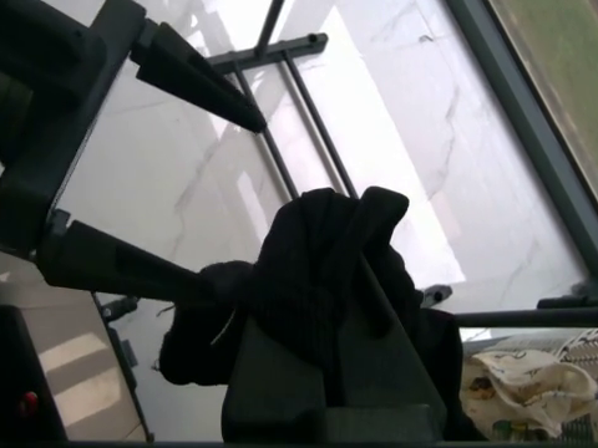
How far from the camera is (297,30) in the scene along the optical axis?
107.8 cm

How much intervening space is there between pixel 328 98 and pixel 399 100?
216mm

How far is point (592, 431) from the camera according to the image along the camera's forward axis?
70.6cm

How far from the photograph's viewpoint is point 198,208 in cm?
88.5

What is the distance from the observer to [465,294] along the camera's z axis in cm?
105.9

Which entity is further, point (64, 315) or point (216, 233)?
point (216, 233)

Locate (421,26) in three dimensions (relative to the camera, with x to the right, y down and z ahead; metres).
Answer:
(0.367, -0.594, 1.232)

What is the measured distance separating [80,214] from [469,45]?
3.941 ft

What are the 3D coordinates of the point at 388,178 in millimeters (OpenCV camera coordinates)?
(229, -118, 1061)

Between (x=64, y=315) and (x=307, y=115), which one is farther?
(x=307, y=115)

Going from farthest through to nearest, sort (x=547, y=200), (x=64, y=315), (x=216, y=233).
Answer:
(x=547, y=200)
(x=216, y=233)
(x=64, y=315)

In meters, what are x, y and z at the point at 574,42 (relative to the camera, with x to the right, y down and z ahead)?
(0.724, -0.477, 1.098)

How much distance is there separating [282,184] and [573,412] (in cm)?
67.7

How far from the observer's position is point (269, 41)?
956mm

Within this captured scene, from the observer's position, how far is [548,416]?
0.449m

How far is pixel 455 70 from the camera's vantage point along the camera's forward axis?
1233 mm

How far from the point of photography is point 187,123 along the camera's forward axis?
0.926 meters

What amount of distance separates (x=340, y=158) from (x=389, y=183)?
148 millimetres

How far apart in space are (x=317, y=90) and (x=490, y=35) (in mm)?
601

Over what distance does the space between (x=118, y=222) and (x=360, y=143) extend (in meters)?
0.619

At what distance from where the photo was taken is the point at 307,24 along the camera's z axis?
1.094 m

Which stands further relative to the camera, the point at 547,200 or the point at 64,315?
the point at 547,200

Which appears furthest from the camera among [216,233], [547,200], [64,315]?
[547,200]
